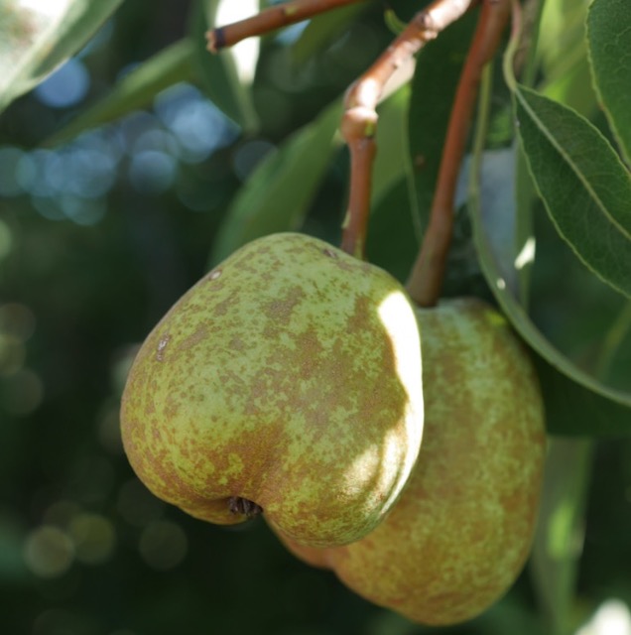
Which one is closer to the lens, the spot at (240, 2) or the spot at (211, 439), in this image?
spot at (211, 439)
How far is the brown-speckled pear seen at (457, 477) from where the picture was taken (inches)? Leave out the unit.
15.4
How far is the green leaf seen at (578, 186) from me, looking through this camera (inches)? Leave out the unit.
14.8
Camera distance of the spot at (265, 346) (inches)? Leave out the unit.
13.6
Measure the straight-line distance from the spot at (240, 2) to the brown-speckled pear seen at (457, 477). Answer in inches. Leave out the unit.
7.6
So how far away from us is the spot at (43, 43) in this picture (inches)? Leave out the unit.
15.4
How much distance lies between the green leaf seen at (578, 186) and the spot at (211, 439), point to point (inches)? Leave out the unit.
4.3
